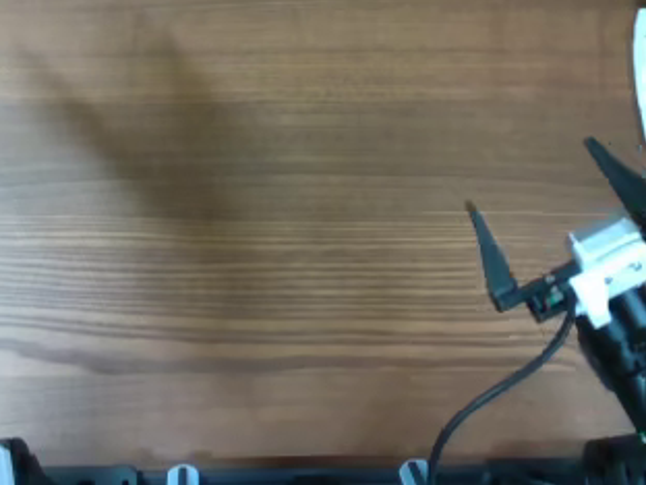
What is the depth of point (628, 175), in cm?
65.8
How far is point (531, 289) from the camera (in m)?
0.650
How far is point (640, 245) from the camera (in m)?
0.678
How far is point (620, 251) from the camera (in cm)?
68.4
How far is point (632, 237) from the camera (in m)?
0.684
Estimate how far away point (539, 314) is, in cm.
64.7
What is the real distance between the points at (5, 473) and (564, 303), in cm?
40.7
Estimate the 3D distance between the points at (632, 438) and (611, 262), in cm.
14.2
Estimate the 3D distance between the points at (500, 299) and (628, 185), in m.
0.119
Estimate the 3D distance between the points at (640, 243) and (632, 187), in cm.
5.3
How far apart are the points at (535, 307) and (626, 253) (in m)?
0.088
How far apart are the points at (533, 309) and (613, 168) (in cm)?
11.5
